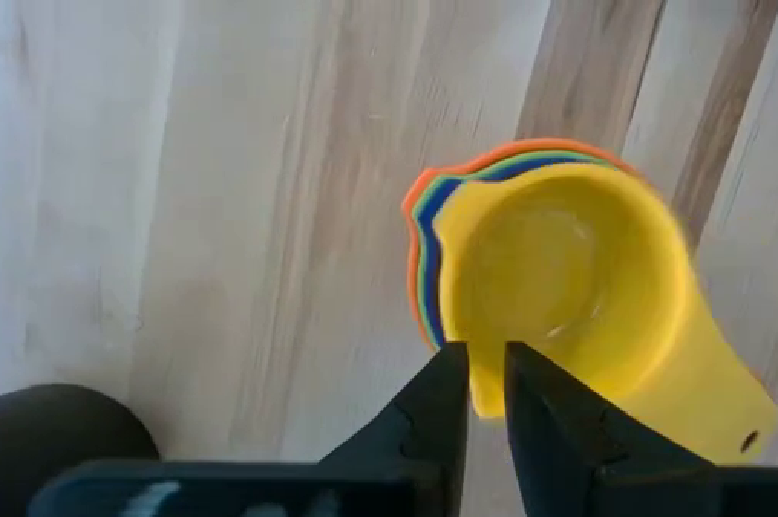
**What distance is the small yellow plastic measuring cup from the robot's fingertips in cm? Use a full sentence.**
Distance from the claw tips to the small yellow plastic measuring cup is estimated at 7.5 cm.

